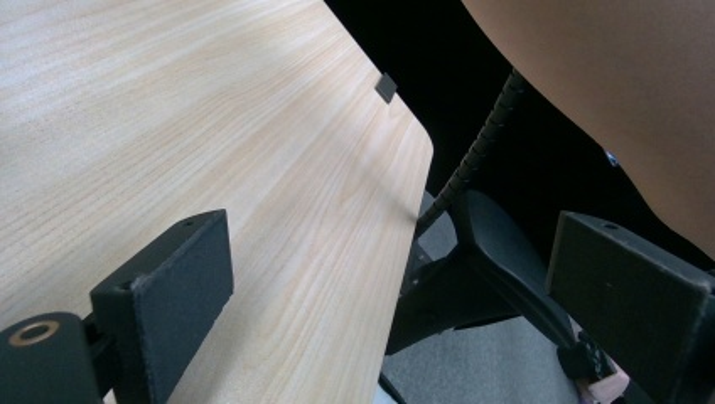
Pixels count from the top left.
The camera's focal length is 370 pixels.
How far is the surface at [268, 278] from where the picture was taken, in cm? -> 16.9 centimeters
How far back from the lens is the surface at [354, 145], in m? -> 0.278 meters
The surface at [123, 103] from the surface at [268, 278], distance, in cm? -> 9.8 centimeters
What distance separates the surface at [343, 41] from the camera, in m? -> 0.345 meters
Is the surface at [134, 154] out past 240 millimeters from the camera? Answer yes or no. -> no
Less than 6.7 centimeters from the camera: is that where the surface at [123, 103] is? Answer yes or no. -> no
